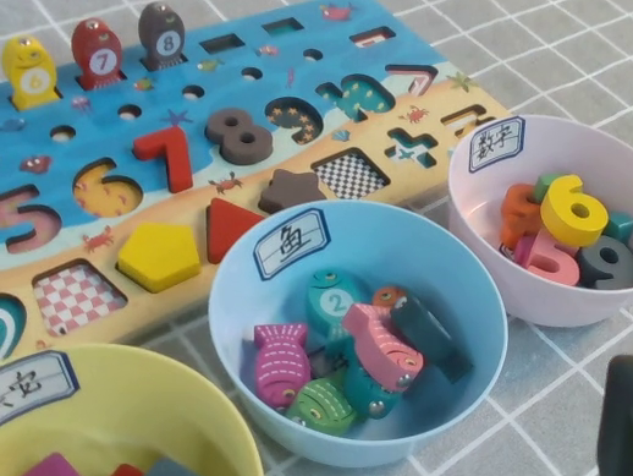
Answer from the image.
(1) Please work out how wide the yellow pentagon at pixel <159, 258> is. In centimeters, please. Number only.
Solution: 3.4
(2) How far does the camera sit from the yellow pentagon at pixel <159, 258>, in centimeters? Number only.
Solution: 33.4
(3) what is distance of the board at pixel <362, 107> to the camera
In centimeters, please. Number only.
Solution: 44.2
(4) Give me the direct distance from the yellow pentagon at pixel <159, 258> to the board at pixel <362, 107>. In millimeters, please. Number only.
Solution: 165
